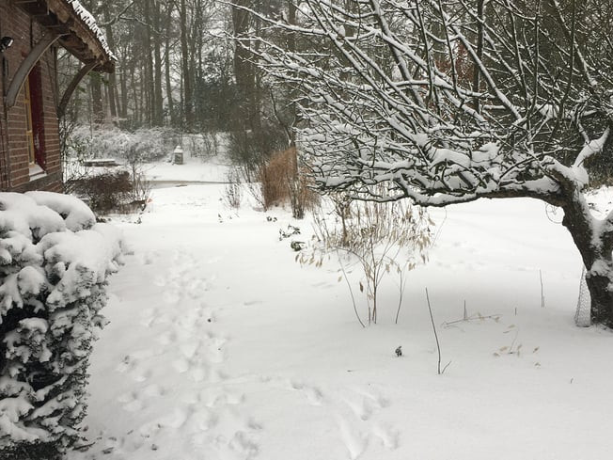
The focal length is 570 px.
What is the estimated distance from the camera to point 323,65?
4879mm

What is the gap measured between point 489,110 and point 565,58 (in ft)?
2.51

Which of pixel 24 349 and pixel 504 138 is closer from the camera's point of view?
pixel 24 349

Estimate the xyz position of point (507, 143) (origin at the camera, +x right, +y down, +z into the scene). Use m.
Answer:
(1.14, -0.49, 3.25)

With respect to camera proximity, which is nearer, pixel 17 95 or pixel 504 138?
pixel 504 138

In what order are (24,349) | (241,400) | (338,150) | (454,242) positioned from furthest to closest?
(454,242)
(338,150)
(241,400)
(24,349)

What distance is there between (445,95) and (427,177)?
2.14ft

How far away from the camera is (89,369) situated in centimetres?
368

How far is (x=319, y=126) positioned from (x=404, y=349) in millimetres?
1710

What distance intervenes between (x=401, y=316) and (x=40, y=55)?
458cm

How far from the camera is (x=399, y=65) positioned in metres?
3.77

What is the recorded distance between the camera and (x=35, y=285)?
2.20 metres

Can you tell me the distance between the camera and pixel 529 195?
3892 mm

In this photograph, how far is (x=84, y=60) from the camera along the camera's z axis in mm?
9014

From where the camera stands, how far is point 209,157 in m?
27.8

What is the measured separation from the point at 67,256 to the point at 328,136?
7.30ft

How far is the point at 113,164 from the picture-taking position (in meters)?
23.0

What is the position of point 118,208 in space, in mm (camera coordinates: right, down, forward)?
(-4076, -470, 12270)

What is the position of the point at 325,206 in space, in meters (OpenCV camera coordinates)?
(0.36, -0.43, 10.51)

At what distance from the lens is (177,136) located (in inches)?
1137

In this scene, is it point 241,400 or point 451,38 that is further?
point 451,38

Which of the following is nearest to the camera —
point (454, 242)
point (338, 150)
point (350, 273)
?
point (338, 150)

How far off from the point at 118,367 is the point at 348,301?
6.63ft
